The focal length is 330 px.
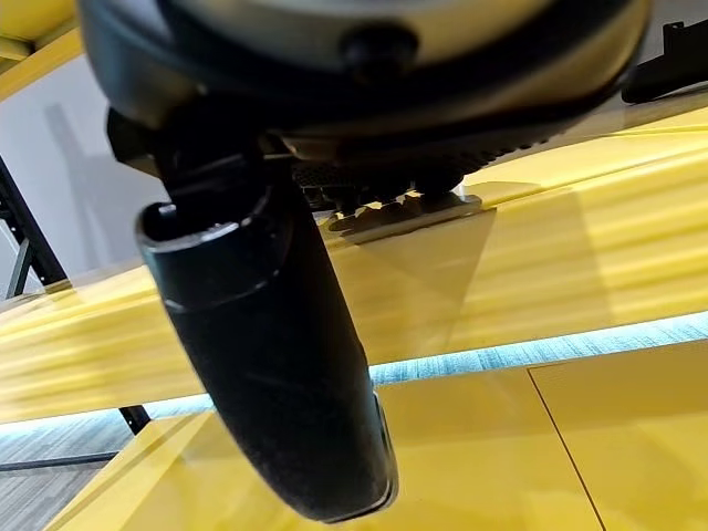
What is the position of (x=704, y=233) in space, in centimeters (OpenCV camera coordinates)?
(10.1, -1.2, 9.4)

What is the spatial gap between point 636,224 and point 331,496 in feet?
0.366

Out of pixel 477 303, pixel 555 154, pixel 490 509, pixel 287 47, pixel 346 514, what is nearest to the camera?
pixel 287 47

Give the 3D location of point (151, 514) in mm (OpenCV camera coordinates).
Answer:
(-346, 409, 566)

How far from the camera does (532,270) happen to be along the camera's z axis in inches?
4.15

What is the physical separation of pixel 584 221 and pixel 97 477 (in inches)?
38.57

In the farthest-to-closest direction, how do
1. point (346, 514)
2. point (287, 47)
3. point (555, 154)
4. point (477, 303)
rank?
point (555, 154), point (477, 303), point (346, 514), point (287, 47)

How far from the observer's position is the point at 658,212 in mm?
95

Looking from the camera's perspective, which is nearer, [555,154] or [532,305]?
[532,305]

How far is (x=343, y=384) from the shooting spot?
0.071m

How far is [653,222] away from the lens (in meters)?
0.096

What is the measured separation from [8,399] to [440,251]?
23.8 centimetres

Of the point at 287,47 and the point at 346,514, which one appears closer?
the point at 287,47

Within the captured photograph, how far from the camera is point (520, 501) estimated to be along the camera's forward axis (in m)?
0.402

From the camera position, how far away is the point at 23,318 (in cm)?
16.4

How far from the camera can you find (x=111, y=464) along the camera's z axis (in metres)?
0.743

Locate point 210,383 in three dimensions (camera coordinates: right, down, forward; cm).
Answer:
(-2.8, 2.1, 6.4)

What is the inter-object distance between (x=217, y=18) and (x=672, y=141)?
147 mm

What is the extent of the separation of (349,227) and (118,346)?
0.394 feet

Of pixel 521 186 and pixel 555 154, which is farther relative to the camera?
pixel 555 154

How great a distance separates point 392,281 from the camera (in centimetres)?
11.5

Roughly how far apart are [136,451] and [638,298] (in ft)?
3.160

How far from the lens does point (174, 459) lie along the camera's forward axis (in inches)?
27.07
